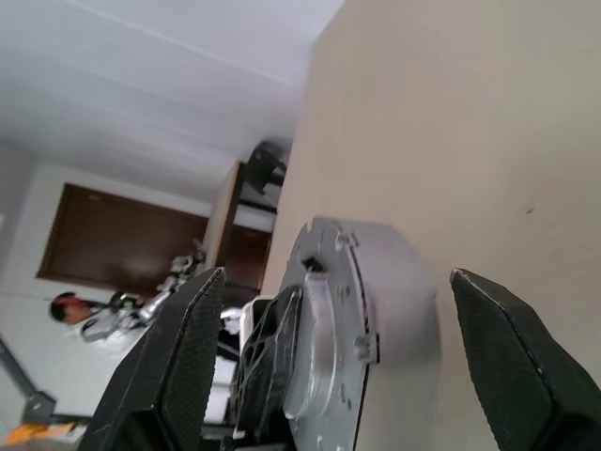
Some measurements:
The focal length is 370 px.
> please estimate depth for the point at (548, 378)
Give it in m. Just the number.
0.065
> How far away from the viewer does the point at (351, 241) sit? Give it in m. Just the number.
0.121
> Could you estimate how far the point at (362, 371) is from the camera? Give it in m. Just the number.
0.098
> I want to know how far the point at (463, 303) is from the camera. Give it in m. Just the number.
0.097
